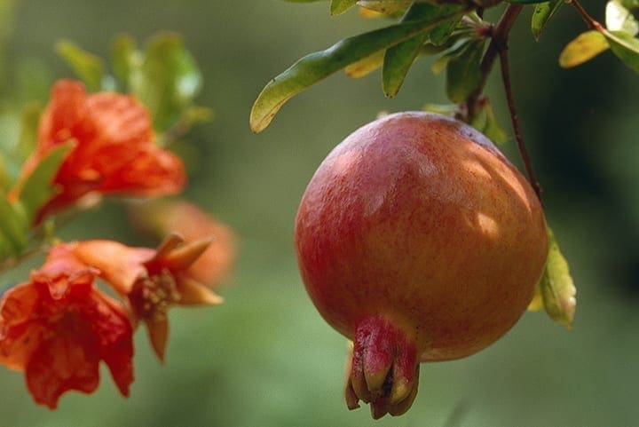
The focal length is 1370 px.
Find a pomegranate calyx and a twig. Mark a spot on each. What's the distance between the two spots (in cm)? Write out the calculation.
Pomegranate calyx: pixel (382, 368), depth ≈ 38.1 cm
Twig: pixel (516, 120), depth ≈ 41.8 cm
Difference across the image ≈ 8.3 cm
Depth difference = 41.8 − 38.1 = 3.7 cm
Total distance = √(difference across the image² + depth difference²) = √(8.3² + 3.7²) = 9.1 cm
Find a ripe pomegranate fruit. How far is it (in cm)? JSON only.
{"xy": [418, 250], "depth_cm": 37.3}
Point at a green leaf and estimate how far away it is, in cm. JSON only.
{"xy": [327, 66], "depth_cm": 38.3}
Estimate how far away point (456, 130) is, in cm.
40.5
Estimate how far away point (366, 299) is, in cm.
38.2
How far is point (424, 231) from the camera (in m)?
0.374
